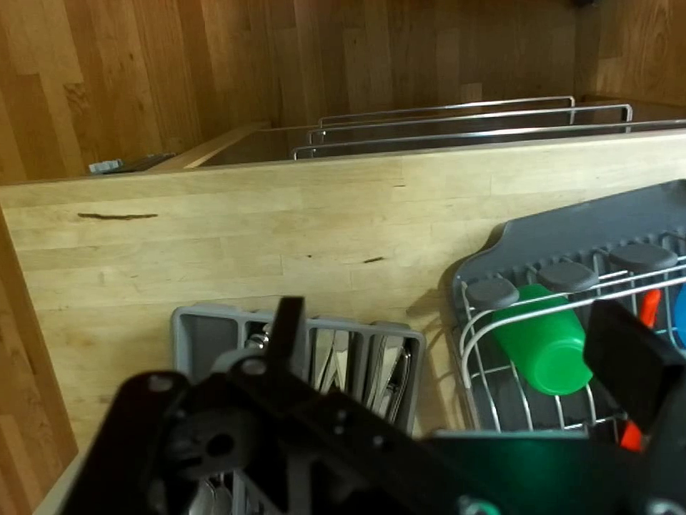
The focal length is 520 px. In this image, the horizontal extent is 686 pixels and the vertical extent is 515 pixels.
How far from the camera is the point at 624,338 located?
13.8 centimetres

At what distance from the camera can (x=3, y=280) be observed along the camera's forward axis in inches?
61.86

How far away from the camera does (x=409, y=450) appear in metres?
0.08

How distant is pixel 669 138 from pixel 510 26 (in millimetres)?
929

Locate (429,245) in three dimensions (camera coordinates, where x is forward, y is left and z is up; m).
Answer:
(0.536, -0.089, 0.012)

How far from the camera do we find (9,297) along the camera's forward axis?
5.216ft

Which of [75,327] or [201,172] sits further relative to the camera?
[75,327]

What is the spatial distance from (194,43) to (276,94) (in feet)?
0.78

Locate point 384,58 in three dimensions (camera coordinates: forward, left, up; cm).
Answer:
(132.6, -10.6, 50.3)

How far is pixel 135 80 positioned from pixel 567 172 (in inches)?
47.42

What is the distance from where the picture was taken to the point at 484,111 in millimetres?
1352

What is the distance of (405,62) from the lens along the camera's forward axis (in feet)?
4.36

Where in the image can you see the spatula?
(649, 307)

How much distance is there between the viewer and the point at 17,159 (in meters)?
1.45

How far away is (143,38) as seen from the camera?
1330 millimetres

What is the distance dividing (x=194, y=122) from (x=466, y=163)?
1.06 meters

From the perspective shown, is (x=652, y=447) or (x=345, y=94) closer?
(x=652, y=447)

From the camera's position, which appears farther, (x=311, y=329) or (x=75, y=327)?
(x=75, y=327)

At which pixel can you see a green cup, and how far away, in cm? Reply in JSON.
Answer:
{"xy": [544, 343], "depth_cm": 42.8}
